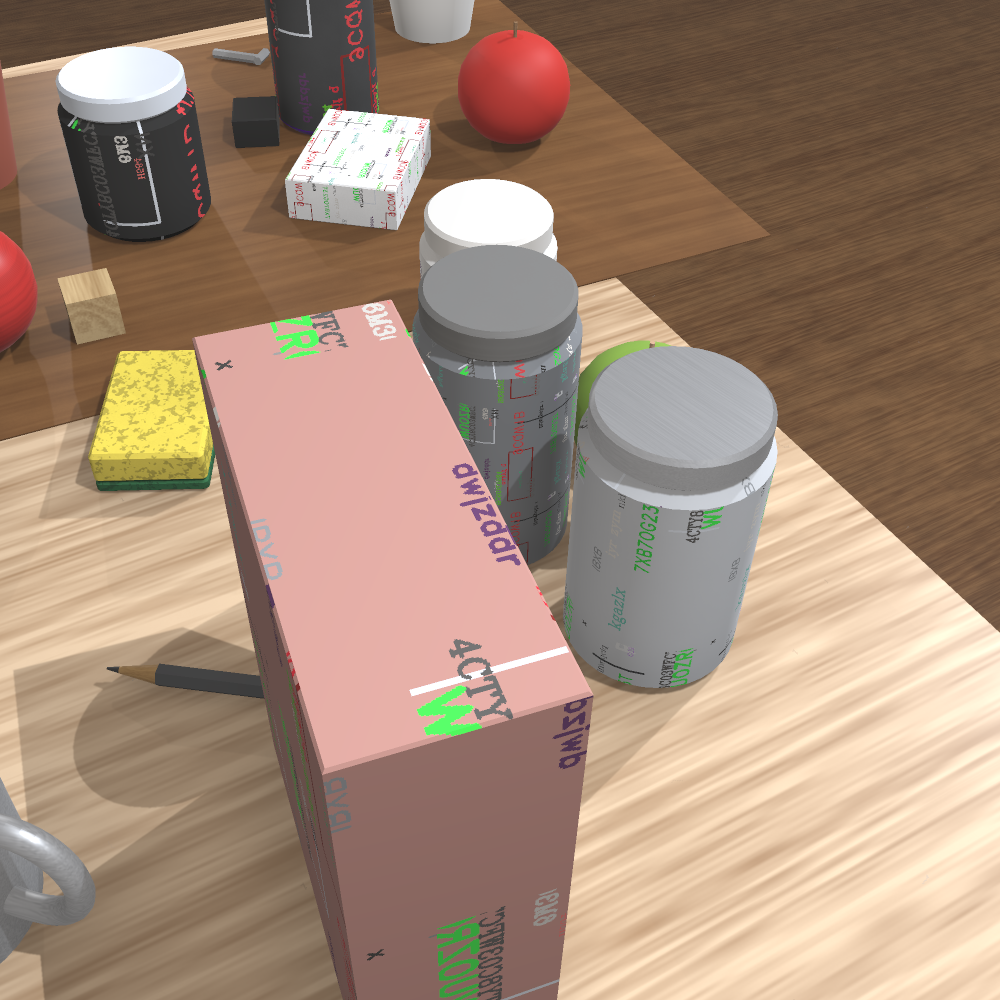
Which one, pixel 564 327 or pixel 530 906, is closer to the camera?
pixel 530 906

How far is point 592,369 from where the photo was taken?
583 millimetres

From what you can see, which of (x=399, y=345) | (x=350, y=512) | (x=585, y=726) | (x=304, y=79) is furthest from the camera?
(x=304, y=79)

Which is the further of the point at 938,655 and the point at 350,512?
the point at 938,655

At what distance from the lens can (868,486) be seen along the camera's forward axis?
1.936 meters

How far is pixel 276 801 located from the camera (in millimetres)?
476

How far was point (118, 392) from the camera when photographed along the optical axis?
616 millimetres

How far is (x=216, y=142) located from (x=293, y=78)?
73 millimetres

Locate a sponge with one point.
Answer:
[153,425]

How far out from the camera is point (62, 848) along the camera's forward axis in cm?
38.5

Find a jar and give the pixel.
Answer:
[133, 143]

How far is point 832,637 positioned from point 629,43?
2.864 meters

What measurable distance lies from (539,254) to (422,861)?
29.5cm

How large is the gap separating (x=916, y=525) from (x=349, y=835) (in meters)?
1.750

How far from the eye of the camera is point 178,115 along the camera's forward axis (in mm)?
718

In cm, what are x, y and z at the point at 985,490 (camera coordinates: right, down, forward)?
(78.3, -1.5, 193.4)

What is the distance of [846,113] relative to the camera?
2.856 meters

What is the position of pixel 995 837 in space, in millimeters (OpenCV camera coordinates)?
(194, 132, 471)

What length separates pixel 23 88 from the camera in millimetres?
907
